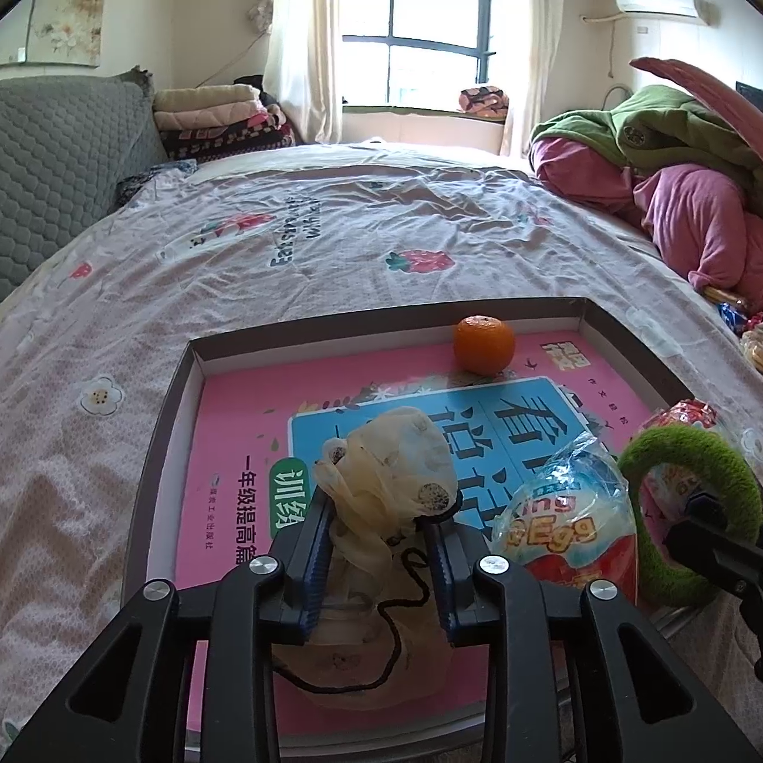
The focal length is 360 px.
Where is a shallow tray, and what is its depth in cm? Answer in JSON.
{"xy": [166, 411], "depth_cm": 16.7}
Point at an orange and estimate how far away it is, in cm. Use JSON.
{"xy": [484, 345], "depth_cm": 21.3}
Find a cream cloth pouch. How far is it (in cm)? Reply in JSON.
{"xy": [389, 452], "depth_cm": 10.7}
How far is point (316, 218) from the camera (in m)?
0.44
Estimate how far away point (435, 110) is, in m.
2.05
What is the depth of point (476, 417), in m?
0.20
